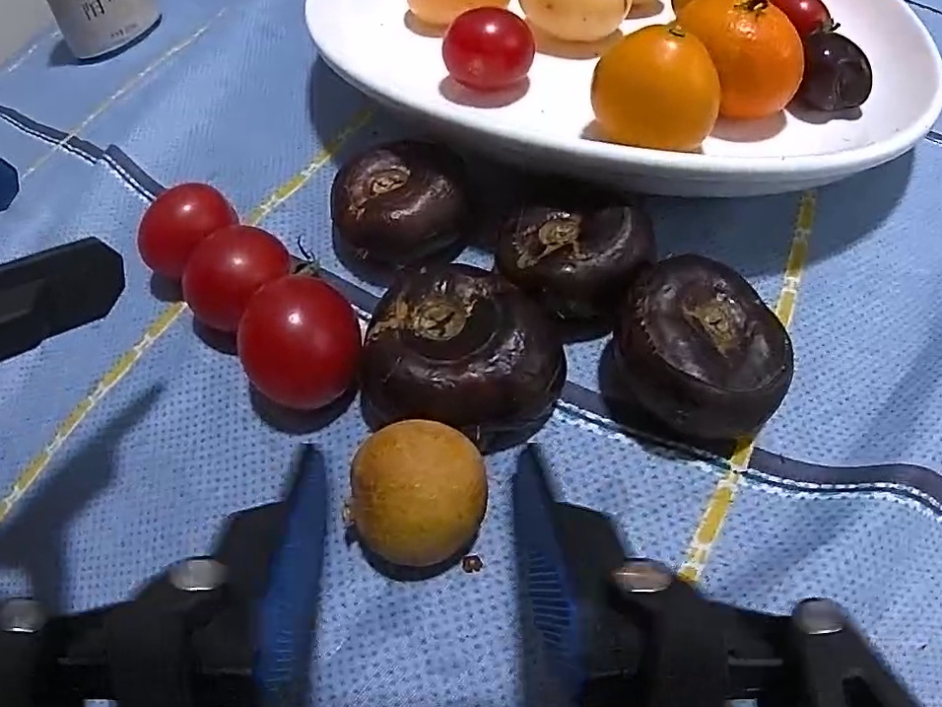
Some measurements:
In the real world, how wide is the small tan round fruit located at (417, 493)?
1.0 inches
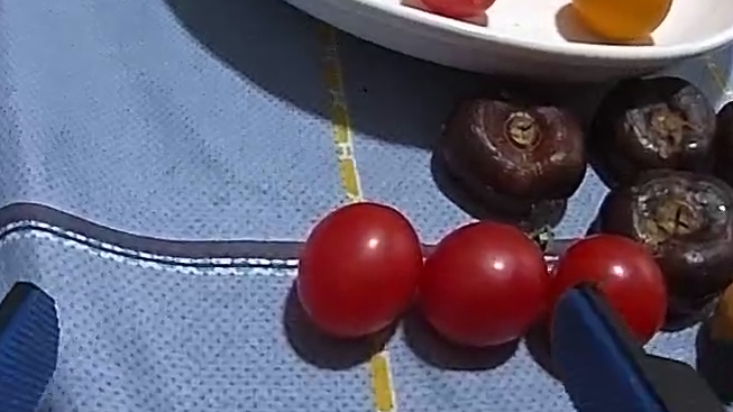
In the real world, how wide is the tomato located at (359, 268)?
1.2 inches
